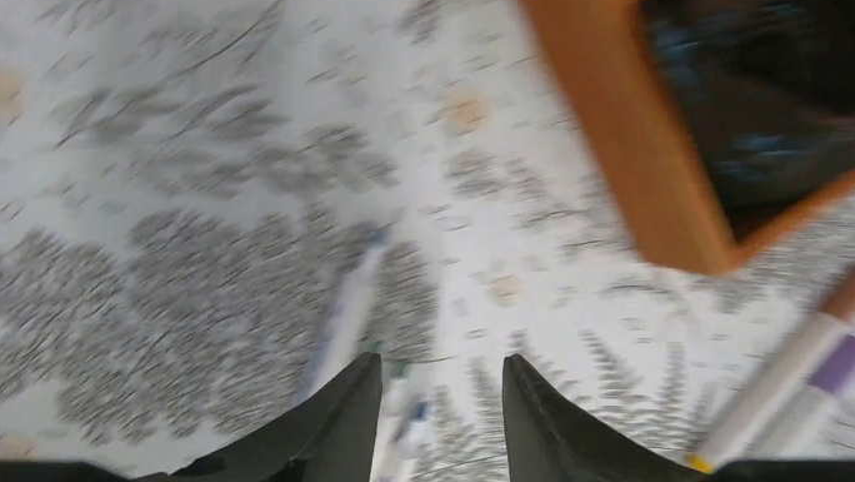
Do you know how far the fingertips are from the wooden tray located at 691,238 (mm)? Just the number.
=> 93
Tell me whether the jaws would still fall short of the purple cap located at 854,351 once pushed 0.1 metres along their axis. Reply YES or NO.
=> NO
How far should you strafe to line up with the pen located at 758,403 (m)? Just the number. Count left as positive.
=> -0.140
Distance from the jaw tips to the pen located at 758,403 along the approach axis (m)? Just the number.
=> 0.036
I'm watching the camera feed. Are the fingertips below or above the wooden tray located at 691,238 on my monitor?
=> below
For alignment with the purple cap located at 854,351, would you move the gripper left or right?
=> right
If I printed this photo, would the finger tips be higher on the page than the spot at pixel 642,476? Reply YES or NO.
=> YES
